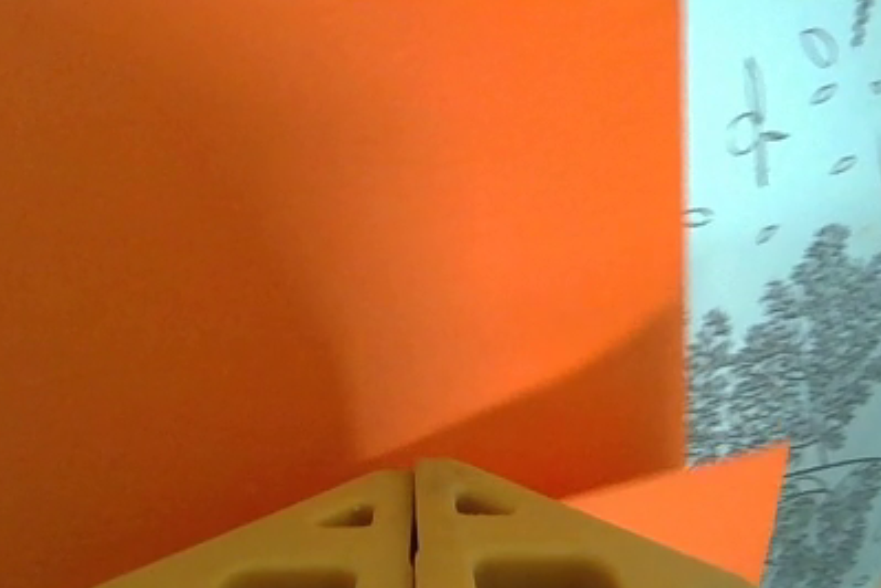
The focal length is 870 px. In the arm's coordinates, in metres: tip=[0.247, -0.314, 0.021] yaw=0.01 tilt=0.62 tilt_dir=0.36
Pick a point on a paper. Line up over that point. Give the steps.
Paper: at (208, 51)
Going straight down, the gripper lands at: (355, 457)
Error right in the image ~ -0.015 m
Error up in the image ~ 0.049 m
Image right, in the arm's axes = (cos(yaw), sin(yaw)) = (cos(0.01), sin(0.01)) = (1.000, 0.010)
Image up, in the arm's axes = (-sin(yaw), cos(yaw)) = (-0.010, 1.000)
Move = error right * image right + error up * image up = -0.015 * (1.000, 0.010) + 0.049 * (-0.010, 1.000) = (-0.015, 0.049) m
Target = tip + move = (0.247, -0.314) + (-0.015, 0.049) = (0.232, -0.265) m
Length of the move = sqrt((-0.015)**2 + 0.049**2) = 0.051 m
Already lined up (within 0.02 m)? 0.051 >= 0.02, so no
